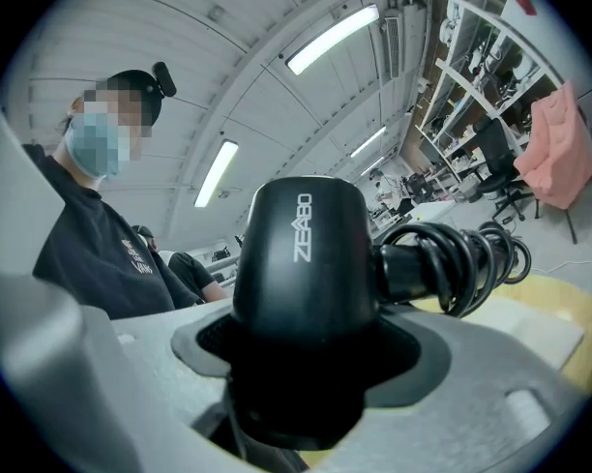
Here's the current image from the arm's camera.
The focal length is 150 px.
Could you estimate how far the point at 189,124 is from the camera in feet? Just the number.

4.2

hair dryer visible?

Yes.

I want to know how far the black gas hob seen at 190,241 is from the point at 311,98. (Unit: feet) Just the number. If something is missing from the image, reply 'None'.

None

